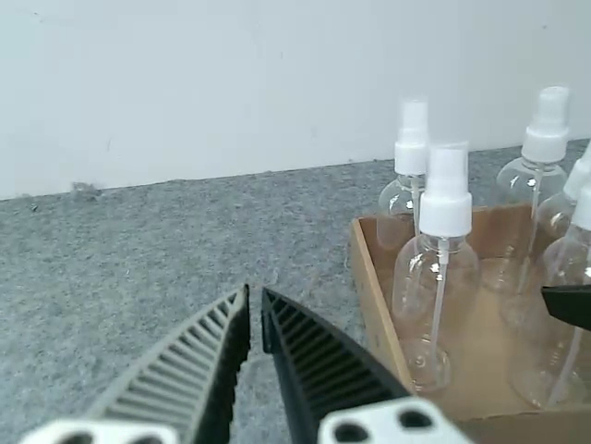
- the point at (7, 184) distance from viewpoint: 0.52 metres
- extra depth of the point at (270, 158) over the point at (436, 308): 0.31 metres
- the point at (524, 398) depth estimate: 0.26 metres
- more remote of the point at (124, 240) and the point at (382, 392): The point at (124, 240)
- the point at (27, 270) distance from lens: 0.40 metres
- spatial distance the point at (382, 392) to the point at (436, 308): 0.15 metres
